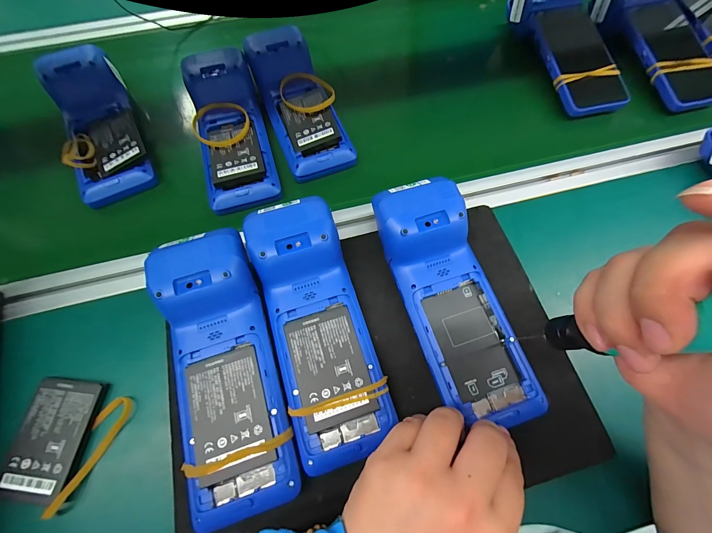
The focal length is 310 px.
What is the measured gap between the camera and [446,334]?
0.271 metres

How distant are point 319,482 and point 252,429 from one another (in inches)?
2.60

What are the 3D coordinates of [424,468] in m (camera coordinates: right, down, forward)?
(0.039, 0.115, 0.174)

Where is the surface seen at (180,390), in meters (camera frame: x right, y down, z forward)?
(-0.144, 0.102, 0.251)

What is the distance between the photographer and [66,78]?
1.272 ft

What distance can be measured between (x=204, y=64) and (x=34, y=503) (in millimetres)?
456

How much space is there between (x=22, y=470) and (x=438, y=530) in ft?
1.055

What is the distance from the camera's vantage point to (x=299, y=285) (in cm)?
27.6

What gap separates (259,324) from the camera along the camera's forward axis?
27.0cm

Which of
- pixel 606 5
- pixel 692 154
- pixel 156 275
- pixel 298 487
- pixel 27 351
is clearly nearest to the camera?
pixel 298 487

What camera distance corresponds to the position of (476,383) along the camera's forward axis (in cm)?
25.7

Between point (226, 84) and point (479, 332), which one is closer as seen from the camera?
point (479, 332)

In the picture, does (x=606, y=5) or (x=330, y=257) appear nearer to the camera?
(x=330, y=257)

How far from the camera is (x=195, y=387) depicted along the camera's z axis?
245 millimetres

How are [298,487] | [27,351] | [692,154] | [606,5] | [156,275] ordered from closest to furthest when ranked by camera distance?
[298,487] < [156,275] < [27,351] < [692,154] < [606,5]

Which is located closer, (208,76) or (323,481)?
(323,481)

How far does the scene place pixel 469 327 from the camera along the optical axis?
0.275 metres

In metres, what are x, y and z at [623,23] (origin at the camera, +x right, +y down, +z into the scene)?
(0.370, -0.337, 0.424)

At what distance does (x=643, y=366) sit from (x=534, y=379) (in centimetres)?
13.1

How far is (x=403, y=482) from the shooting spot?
6.66 inches

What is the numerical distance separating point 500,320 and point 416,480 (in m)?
0.155

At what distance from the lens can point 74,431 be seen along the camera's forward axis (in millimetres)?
252

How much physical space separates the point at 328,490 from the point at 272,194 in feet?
0.950
